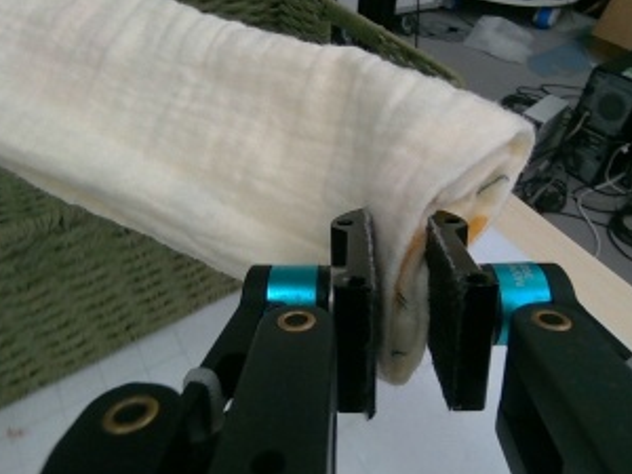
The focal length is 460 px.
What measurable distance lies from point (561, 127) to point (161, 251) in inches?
64.15

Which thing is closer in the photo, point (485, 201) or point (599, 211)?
point (485, 201)

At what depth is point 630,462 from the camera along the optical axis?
4.3 cm

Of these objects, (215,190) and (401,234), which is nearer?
(401,234)

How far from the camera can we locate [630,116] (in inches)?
50.00

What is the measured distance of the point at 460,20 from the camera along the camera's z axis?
2426mm

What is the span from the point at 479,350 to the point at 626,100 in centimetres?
151.6

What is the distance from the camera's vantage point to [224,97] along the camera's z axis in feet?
0.453

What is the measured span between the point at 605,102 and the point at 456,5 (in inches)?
59.68

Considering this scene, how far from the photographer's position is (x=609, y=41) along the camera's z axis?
211.9cm

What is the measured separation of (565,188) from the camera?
4.713 feet

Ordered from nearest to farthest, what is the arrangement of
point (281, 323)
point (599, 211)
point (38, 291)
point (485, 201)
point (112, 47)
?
point (281, 323) < point (485, 201) < point (112, 47) < point (38, 291) < point (599, 211)

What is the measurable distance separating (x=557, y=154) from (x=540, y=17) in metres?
1.348

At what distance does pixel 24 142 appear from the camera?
0.148 metres

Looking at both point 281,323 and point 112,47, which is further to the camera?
point 112,47

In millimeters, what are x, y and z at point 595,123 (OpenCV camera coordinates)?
(863, -352, 1349)

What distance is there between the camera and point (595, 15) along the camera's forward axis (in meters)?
2.466

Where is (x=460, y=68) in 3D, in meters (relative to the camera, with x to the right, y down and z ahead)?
(0.667, -0.779, 2.061)

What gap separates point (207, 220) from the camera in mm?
132

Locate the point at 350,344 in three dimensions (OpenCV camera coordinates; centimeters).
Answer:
(0.6, 1.8, 7.7)

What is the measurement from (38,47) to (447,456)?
0.893 feet

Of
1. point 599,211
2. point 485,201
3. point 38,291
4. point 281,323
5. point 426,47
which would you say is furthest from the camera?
point 426,47

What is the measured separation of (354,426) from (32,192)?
32.0 centimetres
